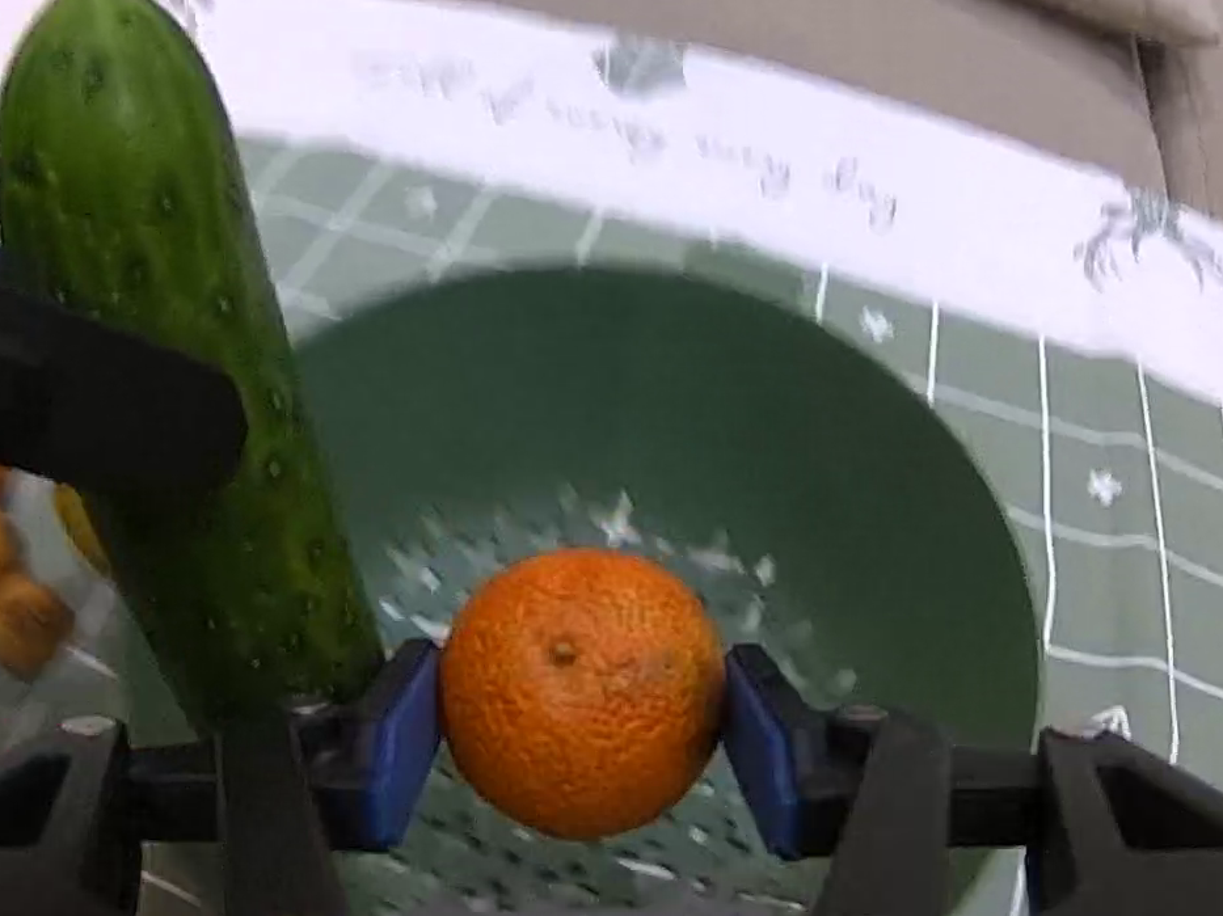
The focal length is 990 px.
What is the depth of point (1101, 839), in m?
0.065
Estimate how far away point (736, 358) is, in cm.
25.3
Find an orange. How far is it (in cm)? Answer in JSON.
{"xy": [581, 670], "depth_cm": 12.9}
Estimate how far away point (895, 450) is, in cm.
23.2
